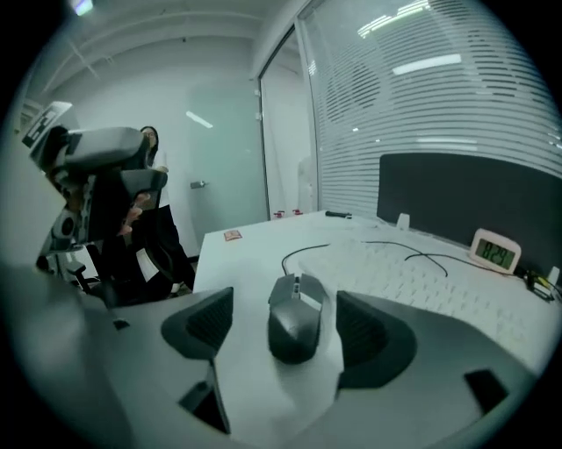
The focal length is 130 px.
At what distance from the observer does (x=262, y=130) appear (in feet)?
4.362

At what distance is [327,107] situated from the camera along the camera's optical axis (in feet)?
1.758

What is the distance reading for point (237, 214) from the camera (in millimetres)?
1571

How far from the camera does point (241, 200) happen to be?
153.3cm

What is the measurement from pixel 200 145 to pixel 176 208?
2.597 feet

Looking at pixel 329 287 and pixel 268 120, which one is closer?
pixel 329 287

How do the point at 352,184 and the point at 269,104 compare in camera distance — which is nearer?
the point at 352,184

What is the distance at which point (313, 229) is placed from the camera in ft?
1.430

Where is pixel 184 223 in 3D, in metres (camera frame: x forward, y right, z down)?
(1.394, -1.182, -0.037)

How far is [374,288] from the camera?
157 millimetres

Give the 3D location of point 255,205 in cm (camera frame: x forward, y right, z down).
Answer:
(158.6, -33.1, -25.2)

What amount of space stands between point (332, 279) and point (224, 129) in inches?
68.94

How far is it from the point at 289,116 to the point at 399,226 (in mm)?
2189

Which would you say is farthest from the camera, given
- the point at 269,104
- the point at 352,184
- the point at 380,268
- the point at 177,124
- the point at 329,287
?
the point at 269,104

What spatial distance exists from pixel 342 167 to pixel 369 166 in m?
0.143

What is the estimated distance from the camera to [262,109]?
1247 mm

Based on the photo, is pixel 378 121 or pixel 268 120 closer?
pixel 378 121

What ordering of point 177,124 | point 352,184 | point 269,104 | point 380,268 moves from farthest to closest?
point 269,104 > point 177,124 > point 352,184 > point 380,268

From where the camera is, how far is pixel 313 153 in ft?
2.241

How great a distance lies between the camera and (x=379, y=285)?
162 mm

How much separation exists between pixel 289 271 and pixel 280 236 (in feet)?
0.572

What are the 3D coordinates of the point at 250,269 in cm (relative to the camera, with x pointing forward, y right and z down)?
(24.5, -6.1, 8.4)

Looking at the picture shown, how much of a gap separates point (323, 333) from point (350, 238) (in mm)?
286
